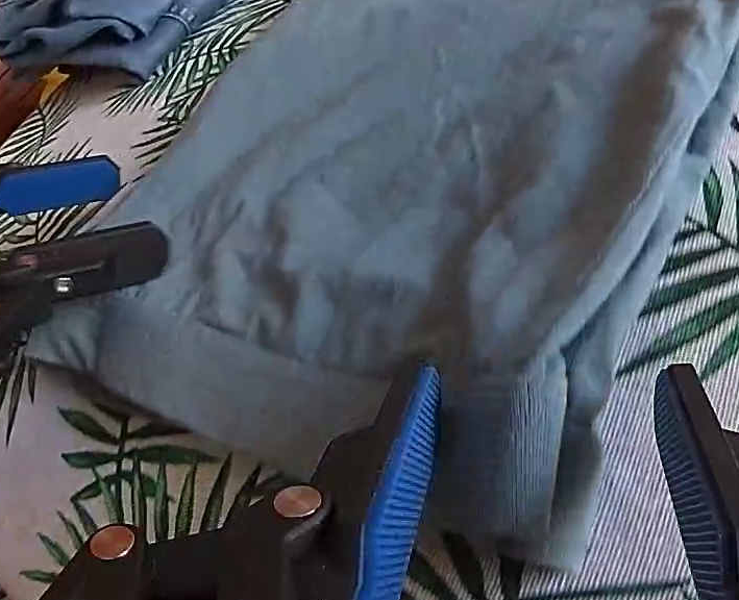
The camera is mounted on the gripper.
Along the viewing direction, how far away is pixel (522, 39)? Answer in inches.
9.5 in
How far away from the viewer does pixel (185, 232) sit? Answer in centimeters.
23.7 cm
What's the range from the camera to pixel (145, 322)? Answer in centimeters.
21.5 cm
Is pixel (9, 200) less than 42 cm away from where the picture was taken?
Yes
